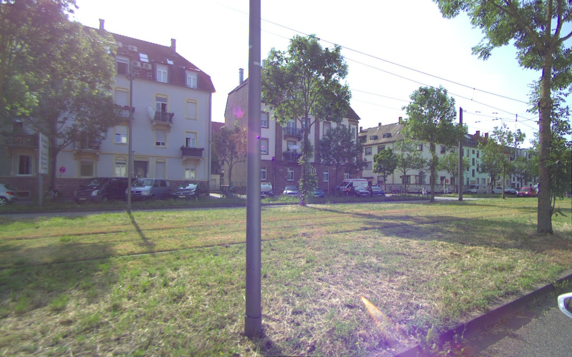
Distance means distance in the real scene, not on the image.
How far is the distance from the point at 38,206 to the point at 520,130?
136 ft

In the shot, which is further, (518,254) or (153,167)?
(153,167)

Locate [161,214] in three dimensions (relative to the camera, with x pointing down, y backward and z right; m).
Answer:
(1.28, -11.53, -4.97)

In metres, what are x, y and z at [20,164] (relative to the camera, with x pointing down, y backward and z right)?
(-1.56, -29.80, -27.18)

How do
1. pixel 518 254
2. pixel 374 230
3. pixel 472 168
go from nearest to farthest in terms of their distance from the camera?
pixel 518 254 → pixel 374 230 → pixel 472 168

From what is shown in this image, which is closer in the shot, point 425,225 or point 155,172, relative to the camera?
point 425,225

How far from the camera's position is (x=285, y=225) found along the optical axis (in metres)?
8.89

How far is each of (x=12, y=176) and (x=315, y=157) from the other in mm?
28954

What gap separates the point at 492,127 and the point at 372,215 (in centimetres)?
2841

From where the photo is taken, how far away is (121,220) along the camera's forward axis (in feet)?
32.2

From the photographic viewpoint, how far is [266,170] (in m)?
39.3

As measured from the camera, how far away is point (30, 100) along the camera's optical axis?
12.6 m

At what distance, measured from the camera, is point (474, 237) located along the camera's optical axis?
7219mm

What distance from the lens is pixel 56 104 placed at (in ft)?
73.6

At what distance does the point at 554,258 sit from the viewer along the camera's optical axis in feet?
16.9

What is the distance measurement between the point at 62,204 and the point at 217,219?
43.2ft

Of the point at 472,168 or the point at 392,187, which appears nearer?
the point at 392,187

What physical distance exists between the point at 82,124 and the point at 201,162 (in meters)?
13.1

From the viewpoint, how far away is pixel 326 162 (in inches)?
1434

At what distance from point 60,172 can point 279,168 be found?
2378 centimetres

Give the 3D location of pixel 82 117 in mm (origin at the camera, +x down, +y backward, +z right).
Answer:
(-4831, -23186, -16297)

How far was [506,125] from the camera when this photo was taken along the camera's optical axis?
102 ft

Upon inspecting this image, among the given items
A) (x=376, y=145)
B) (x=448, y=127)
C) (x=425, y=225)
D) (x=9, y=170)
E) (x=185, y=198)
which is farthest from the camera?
(x=376, y=145)
